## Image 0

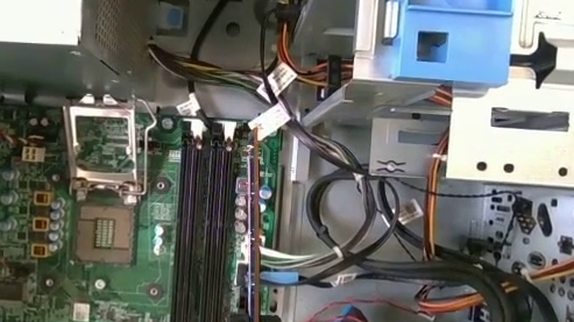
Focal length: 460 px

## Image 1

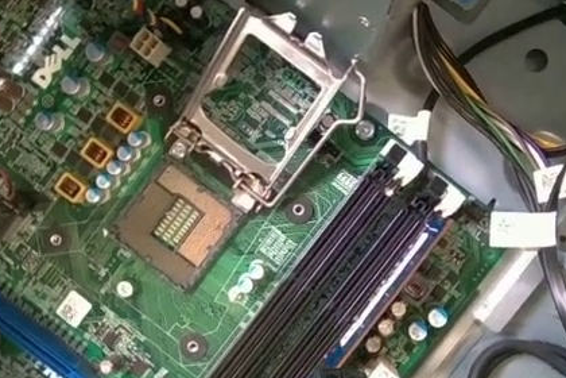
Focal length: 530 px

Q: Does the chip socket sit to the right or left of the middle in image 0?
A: left
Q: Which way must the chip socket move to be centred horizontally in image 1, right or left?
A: right
